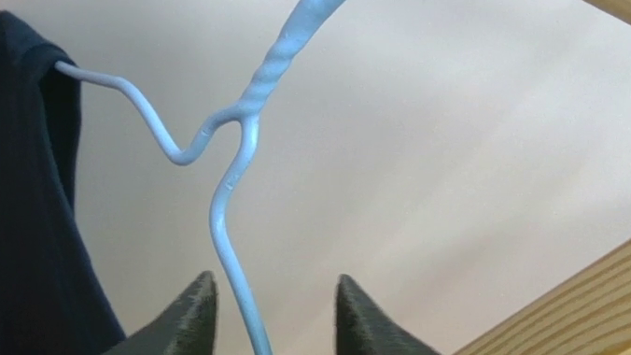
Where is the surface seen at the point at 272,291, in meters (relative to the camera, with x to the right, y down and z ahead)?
(-0.038, 0.097, 0.510)

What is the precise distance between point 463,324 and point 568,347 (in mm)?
283

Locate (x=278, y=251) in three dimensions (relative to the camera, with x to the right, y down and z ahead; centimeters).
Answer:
(-3.0, 5.8, 47.0)

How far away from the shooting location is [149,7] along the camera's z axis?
30.6 cm

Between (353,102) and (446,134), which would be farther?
(446,134)

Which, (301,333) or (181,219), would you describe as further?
(301,333)

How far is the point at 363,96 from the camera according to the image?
367mm

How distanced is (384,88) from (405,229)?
0.142m

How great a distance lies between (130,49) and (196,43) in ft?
0.117

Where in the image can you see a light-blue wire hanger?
(240, 150)

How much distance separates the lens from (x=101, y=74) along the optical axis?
12.29 inches

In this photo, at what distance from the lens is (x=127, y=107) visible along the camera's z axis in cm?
35.0

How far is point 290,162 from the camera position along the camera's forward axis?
15.73 inches

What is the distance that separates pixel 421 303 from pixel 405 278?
1.95 inches

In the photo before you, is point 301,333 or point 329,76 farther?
point 301,333

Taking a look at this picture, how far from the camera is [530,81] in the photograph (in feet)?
1.233

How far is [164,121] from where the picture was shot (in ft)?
1.186

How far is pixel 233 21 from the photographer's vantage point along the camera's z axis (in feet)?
1.047
